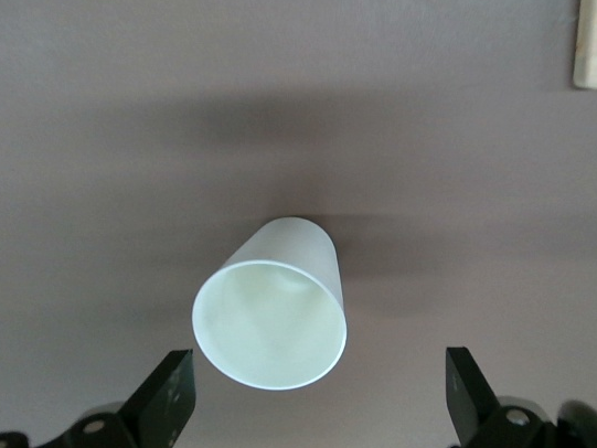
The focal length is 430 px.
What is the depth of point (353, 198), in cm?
26.5
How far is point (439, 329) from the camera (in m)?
0.295
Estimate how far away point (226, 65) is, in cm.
24.1
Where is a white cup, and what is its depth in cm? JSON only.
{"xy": [268, 310], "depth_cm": 26.0}
